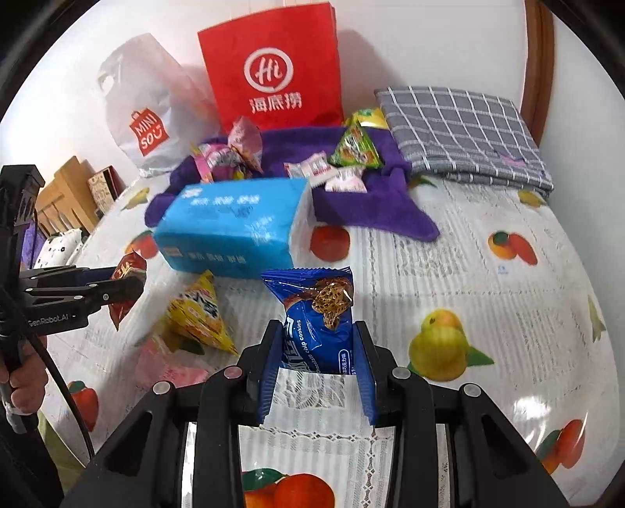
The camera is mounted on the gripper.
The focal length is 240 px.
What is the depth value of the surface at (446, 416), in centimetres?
Its depth is about 6.2 cm.
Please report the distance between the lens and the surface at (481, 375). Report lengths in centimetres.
The camera is 14.5 cm from the surface at (481, 375).
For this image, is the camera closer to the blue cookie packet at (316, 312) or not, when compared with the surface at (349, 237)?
Yes
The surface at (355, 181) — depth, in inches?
Estimated at 10.9 in.
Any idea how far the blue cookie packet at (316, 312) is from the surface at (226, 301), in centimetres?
Approximately 13.0 cm.
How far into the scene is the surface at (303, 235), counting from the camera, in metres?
The depth is 0.220 m.
